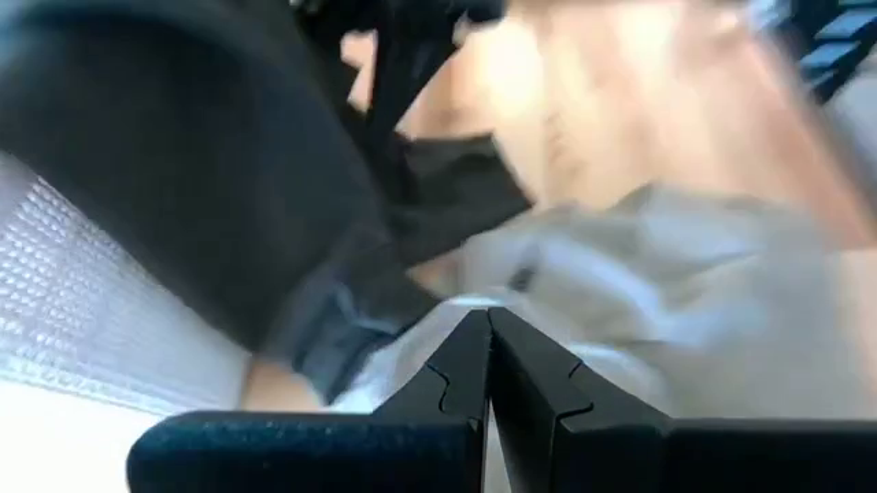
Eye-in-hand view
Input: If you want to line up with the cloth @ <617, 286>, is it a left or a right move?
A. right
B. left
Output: A
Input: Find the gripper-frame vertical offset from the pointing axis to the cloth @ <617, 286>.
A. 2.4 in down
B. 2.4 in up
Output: A
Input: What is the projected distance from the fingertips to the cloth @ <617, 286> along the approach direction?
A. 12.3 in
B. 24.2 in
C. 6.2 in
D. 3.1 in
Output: C
